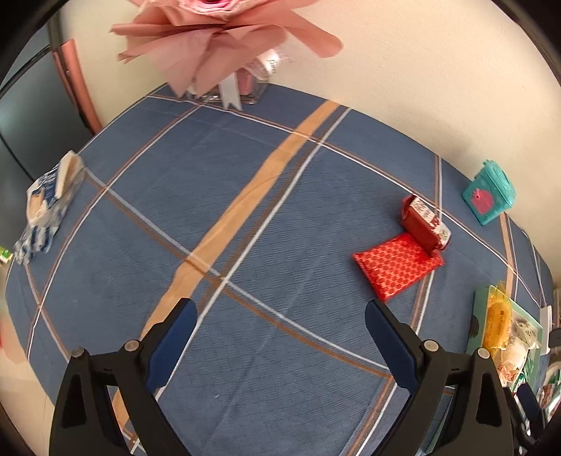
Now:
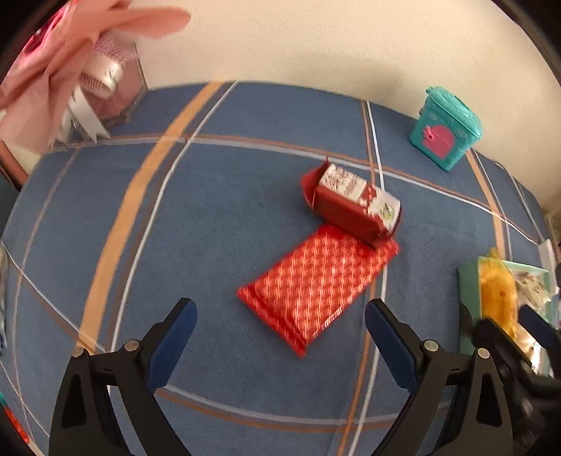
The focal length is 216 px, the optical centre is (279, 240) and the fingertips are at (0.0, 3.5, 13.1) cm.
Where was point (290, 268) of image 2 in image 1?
[384, 251]
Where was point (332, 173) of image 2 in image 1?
[417, 202]
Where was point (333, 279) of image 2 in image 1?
[406, 265]
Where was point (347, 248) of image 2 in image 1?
[416, 250]
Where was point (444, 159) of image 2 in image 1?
[483, 216]
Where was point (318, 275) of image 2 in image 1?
[398, 260]
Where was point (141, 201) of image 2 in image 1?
[281, 173]
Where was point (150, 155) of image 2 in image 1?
[286, 141]
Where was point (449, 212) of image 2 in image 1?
[476, 251]
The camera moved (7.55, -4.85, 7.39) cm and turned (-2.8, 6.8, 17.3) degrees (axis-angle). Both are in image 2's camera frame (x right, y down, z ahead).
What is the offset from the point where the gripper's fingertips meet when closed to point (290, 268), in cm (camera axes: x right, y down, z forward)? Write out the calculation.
In image 1: (384, 251)
Lens distortion: too large to triangulate
Depth: about 14.7 cm
Right of the camera = (x - centre x) * depth / focal length = (290 - 279) * 14.7 / 216 = 0.7 cm
Down from the camera = (y - centre y) * depth / focal length = (268 - 240) * 14.7 / 216 = 1.9 cm
From the fingertips = (right, down, depth) - fingertips = (0.7, 1.9, 14.7) - (0.0, 3.5, 13.1) = (0.7, -1.6, 1.6) cm
Would closing now pinch that exact spot? no
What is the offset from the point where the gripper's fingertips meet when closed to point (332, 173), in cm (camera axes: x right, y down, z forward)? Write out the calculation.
In image 1: (417, 202)
Lens distortion: too large to triangulate
Depth: about 15.7 cm
Right of the camera: about 4.1 cm
Down from the camera: about -5.2 cm
From the fingertips = (right, down, depth) - fingertips = (4.1, -5.2, 15.7) - (0.0, 3.5, 13.1) = (4.1, -8.7, 2.6) cm
Would closing now pinch that exact spot? no
